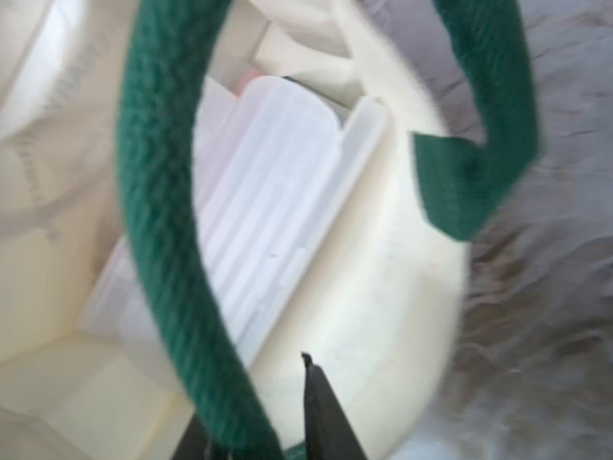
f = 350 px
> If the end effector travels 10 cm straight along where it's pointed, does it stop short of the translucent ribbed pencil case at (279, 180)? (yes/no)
Yes
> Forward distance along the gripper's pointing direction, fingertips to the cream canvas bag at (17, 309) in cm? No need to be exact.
11
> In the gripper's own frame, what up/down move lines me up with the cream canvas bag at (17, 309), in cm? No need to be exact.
8 down
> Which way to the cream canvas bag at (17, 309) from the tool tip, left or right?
left
